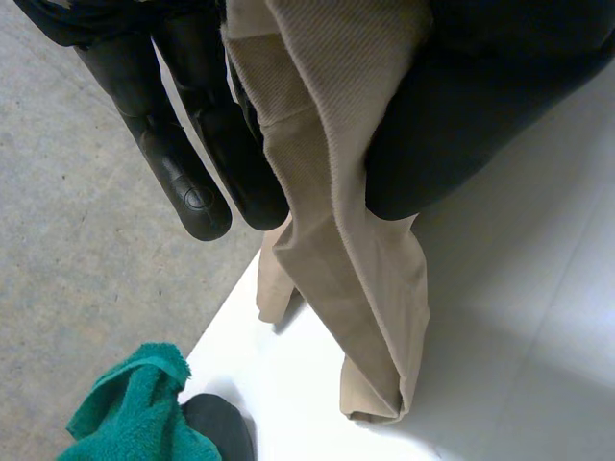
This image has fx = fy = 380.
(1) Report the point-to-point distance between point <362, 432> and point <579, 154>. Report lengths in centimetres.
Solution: 22.2 cm
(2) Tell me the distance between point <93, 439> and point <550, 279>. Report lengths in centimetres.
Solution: 32.5 cm
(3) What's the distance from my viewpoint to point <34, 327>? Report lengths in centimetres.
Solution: 55.5 cm
